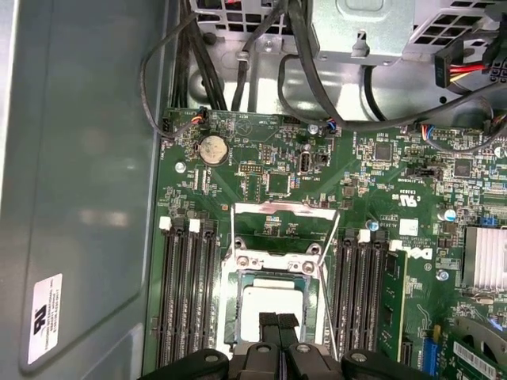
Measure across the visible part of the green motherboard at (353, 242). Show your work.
True size ≈ 22.6 cm
Edges: (153, 241), (465, 244)
Size in pixels = √((465 − 153)² + (244 − 241)²) = 312 px
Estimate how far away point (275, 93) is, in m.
0.244
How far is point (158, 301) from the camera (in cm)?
22.8
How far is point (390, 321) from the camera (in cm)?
20.3
